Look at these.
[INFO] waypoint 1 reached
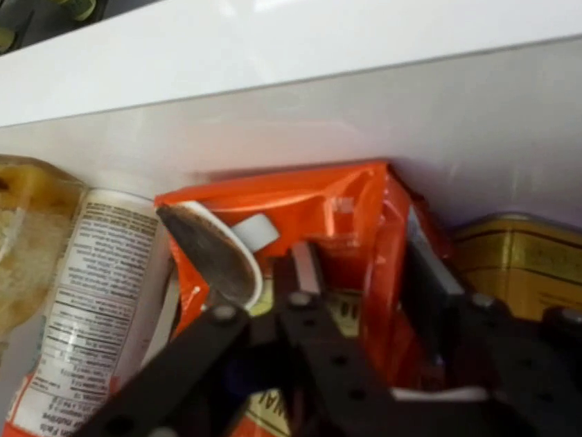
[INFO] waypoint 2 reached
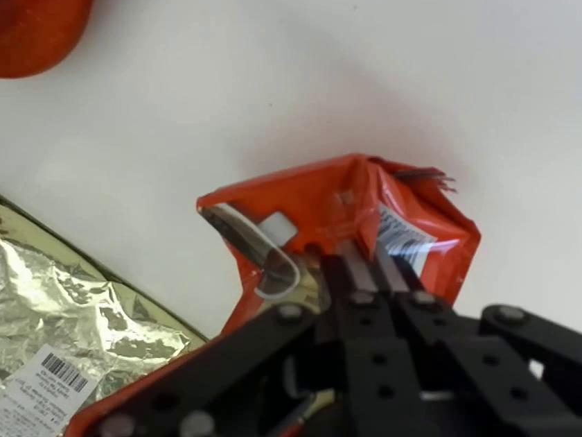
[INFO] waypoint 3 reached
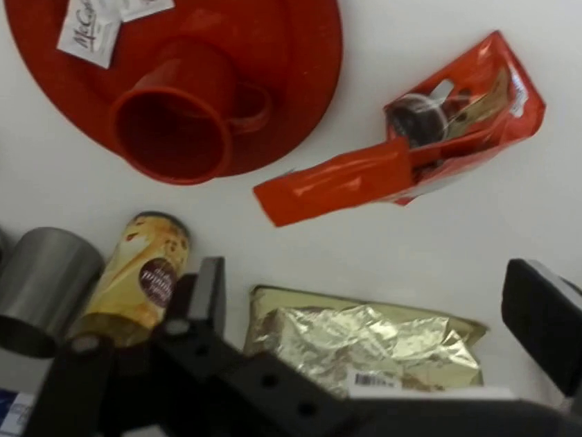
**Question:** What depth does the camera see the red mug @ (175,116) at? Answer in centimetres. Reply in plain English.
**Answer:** From where the picture was taken, the red mug @ (175,116) is about 44.1 centimetres away.

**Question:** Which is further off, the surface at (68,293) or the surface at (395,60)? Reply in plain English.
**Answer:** Measured from the camera, the farther of the surface at (68,293) and the surface at (395,60) is the surface at (68,293).

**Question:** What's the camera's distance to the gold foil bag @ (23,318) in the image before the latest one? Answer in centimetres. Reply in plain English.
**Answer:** Measured from the camera, the gold foil bag @ (23,318) in the image before the latest one is 43.6 centimetres away.

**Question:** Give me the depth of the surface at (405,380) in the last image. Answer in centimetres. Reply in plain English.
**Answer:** Looking through the camera, the surface at (405,380) in the last image is about 57.0 centimetres away.

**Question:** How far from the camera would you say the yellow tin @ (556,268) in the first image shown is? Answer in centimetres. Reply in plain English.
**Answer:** The depth of the yellow tin @ (556,268) in the first image shown is 17.2 centimetres.

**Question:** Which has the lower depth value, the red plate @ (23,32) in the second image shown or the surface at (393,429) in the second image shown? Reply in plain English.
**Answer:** When the red plate @ (23,32) in the second image shown and the surface at (393,429) in the second image shown are compared by distance to the camera, the closer is the surface at (393,429) in the second image shown.

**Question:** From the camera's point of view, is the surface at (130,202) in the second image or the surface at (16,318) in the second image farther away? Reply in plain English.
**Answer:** As for the surface at (16,318) in the second image and the surface at (130,202) in the second image, the farther away is the surface at (16,318) in the second image.

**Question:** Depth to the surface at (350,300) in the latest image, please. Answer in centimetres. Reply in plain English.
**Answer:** From where the picture was taken, the surface at (350,300) in the latest image is about 61.9 centimetres away.

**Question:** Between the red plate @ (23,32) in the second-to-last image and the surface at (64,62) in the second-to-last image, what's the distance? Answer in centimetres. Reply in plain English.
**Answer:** The red plate @ (23,32) in the second-to-last image and the surface at (64,62) in the second-to-last image sit about 3.3 centimetres from each other.

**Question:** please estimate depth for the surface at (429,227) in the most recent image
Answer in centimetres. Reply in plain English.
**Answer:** The range from the camera to the surface at (429,227) in the most recent image is 52.0 centimetres.

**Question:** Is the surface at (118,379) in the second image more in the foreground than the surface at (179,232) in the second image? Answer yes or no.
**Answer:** No

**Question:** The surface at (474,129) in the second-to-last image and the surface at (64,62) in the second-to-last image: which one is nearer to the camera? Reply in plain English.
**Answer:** Comparing the surface at (474,129) in the second-to-last image with the surface at (64,62) in the second-to-last image, the nearer to the camera is the surface at (474,129) in the second-to-last image.

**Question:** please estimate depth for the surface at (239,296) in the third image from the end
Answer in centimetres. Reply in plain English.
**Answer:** Measured from the camera, the surface at (239,296) in the third image from the end is 18.4 centimetres away.

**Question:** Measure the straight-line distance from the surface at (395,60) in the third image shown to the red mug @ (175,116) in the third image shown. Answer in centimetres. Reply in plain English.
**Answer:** The straight-line distance between the surface at (395,60) in the third image shown and the red mug @ (175,116) in the third image shown is 18.9 centimetres.

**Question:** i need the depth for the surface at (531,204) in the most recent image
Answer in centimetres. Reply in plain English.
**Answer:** From the lens, the surface at (531,204) in the most recent image is about 48.3 centimetres away.

